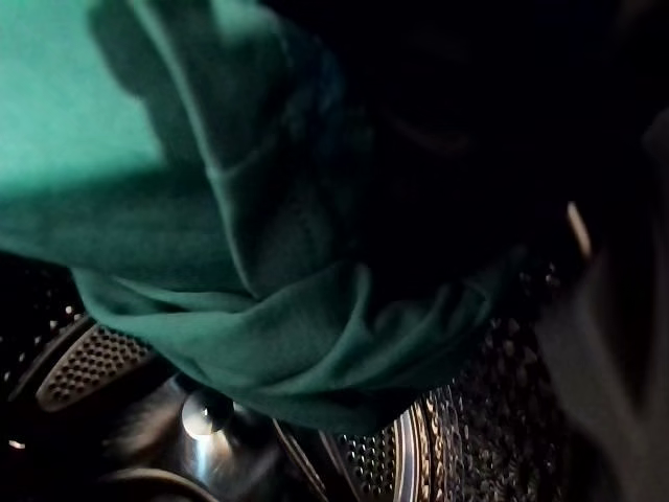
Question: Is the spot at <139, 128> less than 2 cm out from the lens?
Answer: no

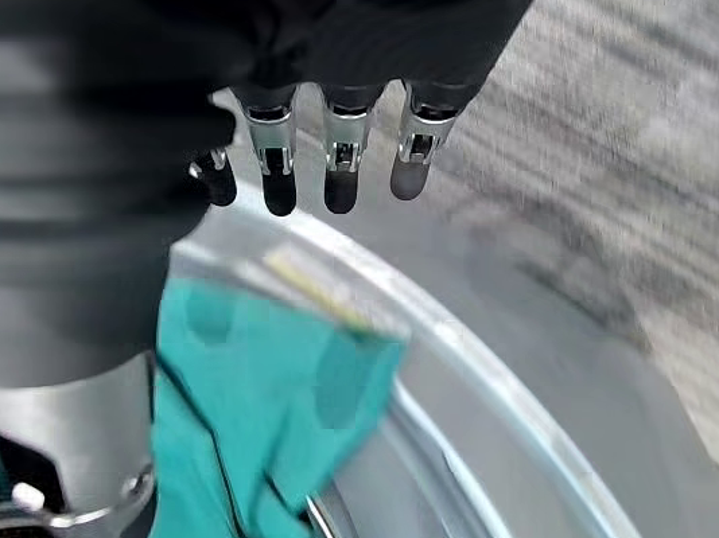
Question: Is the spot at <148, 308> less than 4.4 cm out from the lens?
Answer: no

